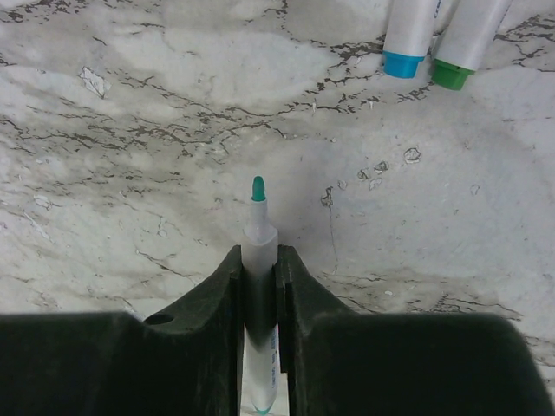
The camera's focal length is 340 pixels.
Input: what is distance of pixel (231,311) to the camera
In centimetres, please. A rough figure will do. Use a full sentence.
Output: From the viewpoint of this photo, pixel (231,311) is 9 cm away.
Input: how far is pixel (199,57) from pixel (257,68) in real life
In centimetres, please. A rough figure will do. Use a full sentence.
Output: Going straight from pixel (257,68) to pixel (199,57) covers 2 cm.
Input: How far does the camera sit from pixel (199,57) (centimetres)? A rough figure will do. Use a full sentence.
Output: Looking through the camera, pixel (199,57) is about 12 cm away.
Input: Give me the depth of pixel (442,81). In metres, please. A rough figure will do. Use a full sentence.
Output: The z-distance from the camera to pixel (442,81) is 0.11 m.
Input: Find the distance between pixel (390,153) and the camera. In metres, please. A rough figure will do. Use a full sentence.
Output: The depth of pixel (390,153) is 0.13 m.
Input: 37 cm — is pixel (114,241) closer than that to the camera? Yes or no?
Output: Yes
